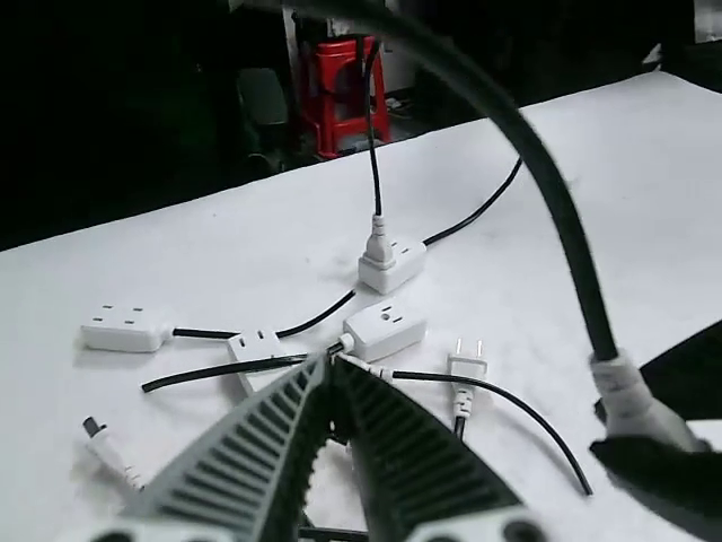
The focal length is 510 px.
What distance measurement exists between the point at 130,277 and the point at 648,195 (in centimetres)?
40.0

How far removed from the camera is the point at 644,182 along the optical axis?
427 mm

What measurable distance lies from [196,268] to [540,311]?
0.23 m

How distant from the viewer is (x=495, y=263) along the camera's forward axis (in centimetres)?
35.6

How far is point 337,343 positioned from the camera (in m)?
0.30

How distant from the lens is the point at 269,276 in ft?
1.16

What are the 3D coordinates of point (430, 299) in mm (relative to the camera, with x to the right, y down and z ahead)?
(52, 23, 332)

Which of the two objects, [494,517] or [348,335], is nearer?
[494,517]

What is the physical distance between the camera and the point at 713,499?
0.318 ft

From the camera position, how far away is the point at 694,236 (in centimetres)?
37.4

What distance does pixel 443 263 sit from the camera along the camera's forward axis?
0.36 meters

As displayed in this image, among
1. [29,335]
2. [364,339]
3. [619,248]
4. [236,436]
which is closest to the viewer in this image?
[236,436]

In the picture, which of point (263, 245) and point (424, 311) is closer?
point (424, 311)

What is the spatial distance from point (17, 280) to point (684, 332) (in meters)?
0.44

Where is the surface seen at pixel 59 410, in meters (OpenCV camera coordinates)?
(-0.162, 0.081, 0.287)

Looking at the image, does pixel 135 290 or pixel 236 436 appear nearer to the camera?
pixel 236 436

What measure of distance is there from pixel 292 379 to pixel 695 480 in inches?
3.33

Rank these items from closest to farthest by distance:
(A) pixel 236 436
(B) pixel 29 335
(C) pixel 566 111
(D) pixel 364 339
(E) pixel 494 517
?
1. (E) pixel 494 517
2. (A) pixel 236 436
3. (D) pixel 364 339
4. (B) pixel 29 335
5. (C) pixel 566 111

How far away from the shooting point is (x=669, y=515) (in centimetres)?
10.3

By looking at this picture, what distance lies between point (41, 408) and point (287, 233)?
0.19m

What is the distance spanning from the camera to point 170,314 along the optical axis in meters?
0.33

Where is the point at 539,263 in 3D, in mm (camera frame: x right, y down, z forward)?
(131, -1, 355)
